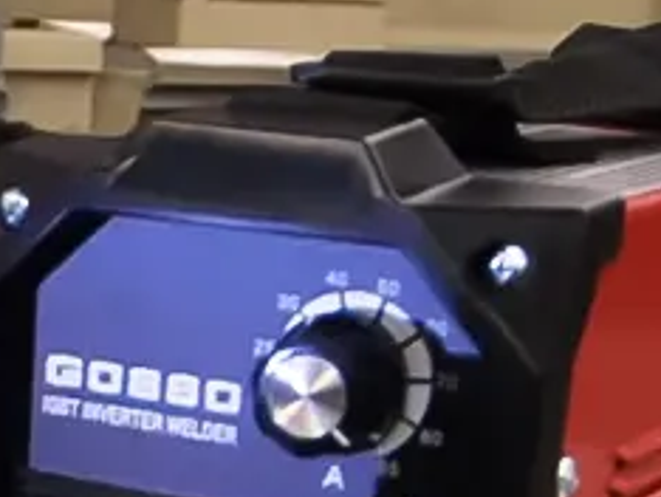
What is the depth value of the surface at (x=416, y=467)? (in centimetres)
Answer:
85.5 centimetres from the camera.
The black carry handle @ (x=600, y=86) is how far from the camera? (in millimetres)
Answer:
1024 millimetres, roughly.
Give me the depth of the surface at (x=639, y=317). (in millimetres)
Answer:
Depth: 889 millimetres.
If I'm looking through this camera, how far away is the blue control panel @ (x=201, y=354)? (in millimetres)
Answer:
It's 870 millimetres away.
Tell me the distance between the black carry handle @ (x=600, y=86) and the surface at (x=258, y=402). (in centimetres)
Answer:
Looks like 20.8 centimetres.
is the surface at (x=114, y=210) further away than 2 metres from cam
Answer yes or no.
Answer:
No.
